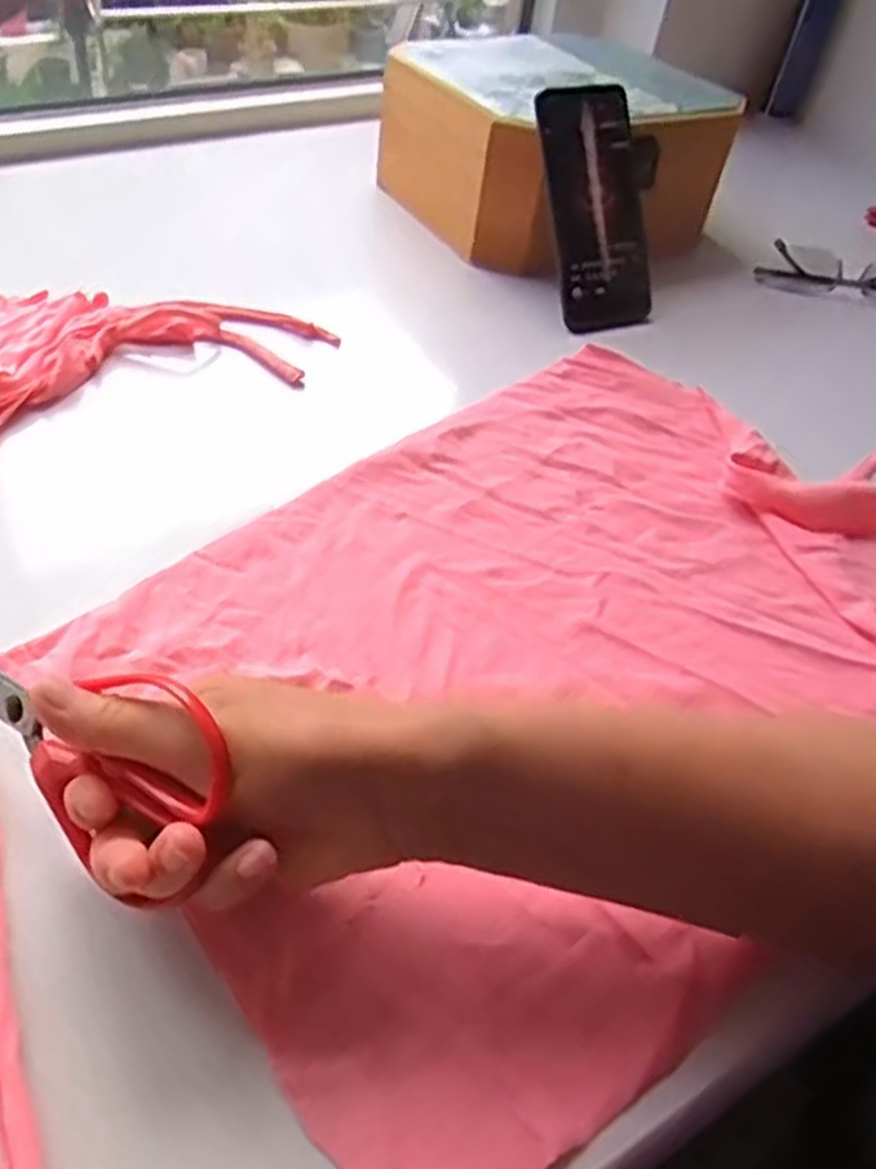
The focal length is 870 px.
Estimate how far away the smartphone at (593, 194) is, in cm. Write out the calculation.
Edge pixels: (578, 86), (612, 329)
Real size across the view ≈ 17.5 cm
Size in the image = √((612 − 578)² + (329 − 86)²) = 245 px
Distance = focal length × real size ÷ size in the image = 870 × 17.5 ÷ 245 = 62.1 cm
